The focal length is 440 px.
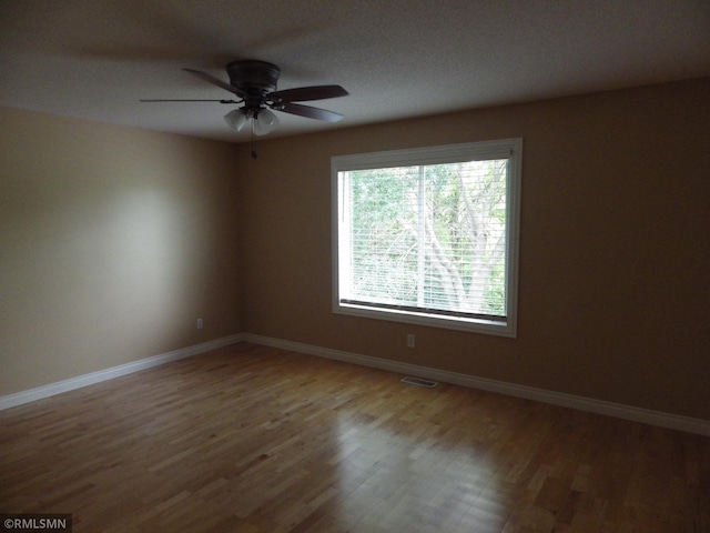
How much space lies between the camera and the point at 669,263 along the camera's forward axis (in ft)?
10.2

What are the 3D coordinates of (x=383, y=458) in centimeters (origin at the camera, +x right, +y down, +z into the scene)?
(18, 123, 281)

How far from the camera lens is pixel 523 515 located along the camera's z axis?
87.8 inches

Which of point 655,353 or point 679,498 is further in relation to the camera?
point 655,353

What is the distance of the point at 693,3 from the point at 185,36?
93.5 inches

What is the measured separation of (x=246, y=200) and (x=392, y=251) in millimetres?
2102

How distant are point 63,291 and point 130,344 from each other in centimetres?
85

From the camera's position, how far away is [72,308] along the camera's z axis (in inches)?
158

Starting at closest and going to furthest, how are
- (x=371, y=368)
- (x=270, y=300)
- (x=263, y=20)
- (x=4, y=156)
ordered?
(x=263, y=20) → (x=4, y=156) → (x=371, y=368) → (x=270, y=300)

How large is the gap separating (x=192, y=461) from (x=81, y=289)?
2.23m

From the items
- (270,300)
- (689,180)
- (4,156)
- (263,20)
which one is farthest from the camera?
(270,300)

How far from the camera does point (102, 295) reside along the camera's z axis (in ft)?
13.9

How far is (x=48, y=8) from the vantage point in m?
1.93

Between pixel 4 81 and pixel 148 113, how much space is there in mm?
1049

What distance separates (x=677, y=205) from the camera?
3047 millimetres

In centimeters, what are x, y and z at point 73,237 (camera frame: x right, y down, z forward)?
(-255, -27, 397)

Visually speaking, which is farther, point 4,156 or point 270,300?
point 270,300

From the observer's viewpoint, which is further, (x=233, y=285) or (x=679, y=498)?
(x=233, y=285)

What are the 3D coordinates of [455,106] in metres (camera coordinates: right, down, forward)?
(0.84, -1.34, 3.66)

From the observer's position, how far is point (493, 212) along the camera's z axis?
151 inches

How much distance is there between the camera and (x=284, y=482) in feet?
8.34

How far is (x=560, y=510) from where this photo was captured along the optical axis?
227 cm

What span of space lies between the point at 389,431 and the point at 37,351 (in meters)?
3.09
